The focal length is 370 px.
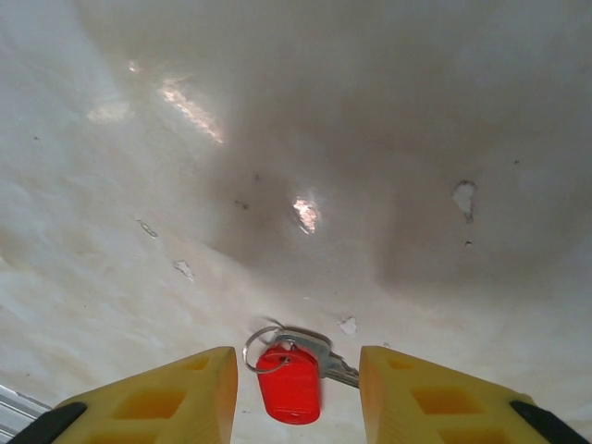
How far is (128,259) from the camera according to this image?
111mm

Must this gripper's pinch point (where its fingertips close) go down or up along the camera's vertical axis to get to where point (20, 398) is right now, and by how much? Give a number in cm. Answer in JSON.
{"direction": "down", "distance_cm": 4.3}

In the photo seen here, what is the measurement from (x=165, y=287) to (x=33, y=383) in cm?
9.6

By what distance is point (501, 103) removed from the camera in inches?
2.99

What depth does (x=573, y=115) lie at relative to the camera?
0.08 m

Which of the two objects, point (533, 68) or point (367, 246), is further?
point (367, 246)

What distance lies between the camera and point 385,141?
3.26 inches

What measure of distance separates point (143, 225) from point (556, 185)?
4.19 inches

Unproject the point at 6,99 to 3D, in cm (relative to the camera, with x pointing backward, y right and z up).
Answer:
(-8.6, -6.9, 3.0)

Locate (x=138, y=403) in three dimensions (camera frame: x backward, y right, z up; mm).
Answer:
(-70, -31, -35)

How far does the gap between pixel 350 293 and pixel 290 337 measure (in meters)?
0.03

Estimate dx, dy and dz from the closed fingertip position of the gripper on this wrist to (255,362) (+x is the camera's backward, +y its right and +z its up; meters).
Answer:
(-0.039, -0.015, -0.014)

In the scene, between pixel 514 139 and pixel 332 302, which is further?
pixel 332 302

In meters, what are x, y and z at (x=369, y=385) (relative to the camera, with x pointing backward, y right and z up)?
(-0.082, 0.017, -0.036)

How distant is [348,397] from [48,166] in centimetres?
12.6

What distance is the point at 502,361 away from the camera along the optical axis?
0.395 feet

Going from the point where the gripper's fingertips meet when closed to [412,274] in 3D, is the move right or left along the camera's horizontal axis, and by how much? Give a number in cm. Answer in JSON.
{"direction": "right", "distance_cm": 3.2}

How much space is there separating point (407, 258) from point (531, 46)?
56 mm

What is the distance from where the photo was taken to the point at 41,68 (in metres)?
0.08

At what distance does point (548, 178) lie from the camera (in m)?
0.08

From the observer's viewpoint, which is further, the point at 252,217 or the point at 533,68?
the point at 252,217

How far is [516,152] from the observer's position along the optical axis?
0.267 feet

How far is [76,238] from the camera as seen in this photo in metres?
0.11

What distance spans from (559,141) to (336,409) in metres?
0.12

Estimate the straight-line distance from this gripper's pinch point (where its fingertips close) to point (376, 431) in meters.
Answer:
0.03
